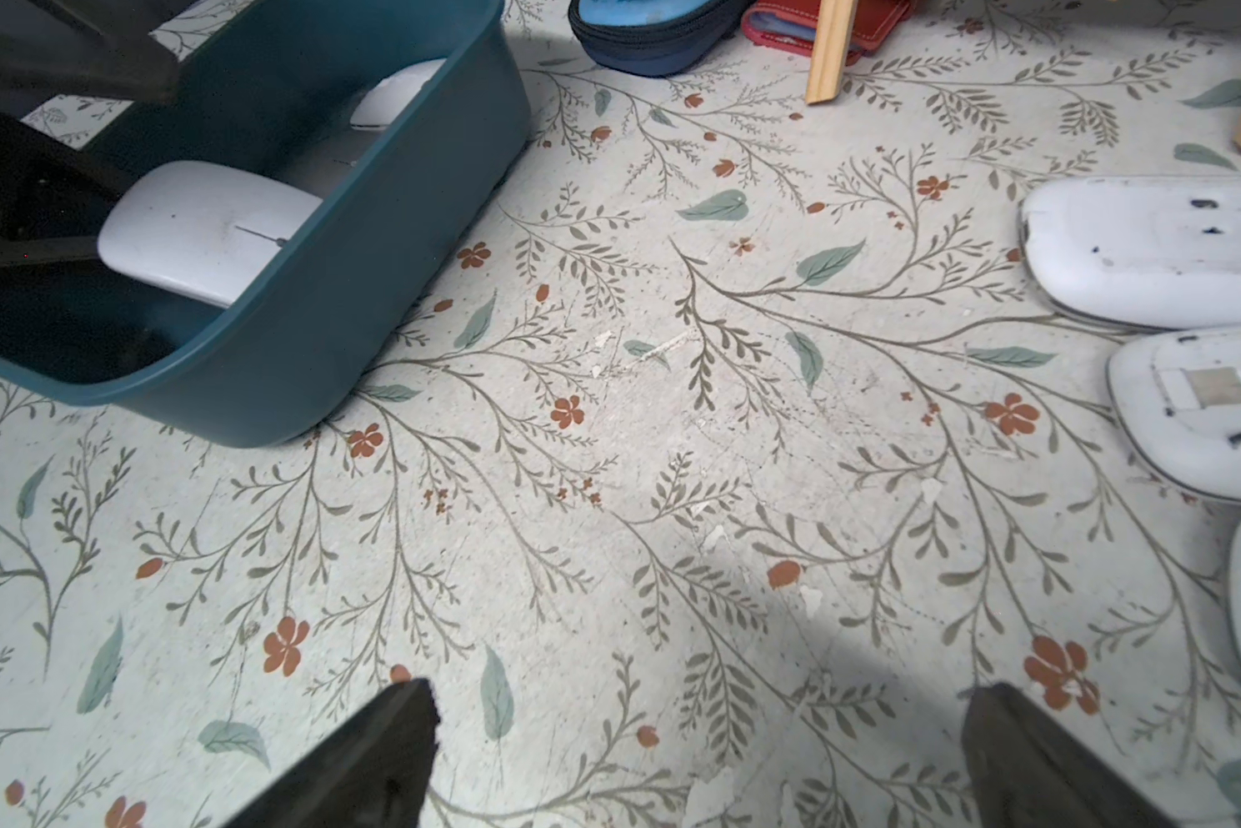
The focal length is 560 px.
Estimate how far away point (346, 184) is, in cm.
21.1
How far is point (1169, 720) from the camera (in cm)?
14.8
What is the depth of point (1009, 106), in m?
0.266
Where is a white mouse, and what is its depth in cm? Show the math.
Pixel: (199, 226)
Opposite edges: (184, 295), (227, 166)
Span in the image = √((227 − 184)² + (295 − 166)²) = 136 px
Physical span ≈ 5.7 cm
Depth = focal length × physical span ÷ span in the image = 560 × 5.7 ÷ 136 = 23.5 cm
